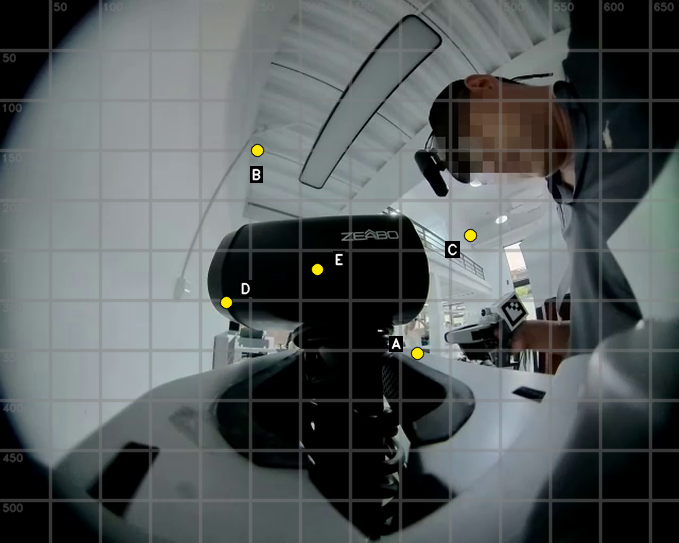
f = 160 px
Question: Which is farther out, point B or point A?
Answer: point B

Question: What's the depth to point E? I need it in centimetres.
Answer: 9.0

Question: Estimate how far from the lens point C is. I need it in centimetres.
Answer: 524.9

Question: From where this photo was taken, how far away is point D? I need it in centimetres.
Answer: 9.2

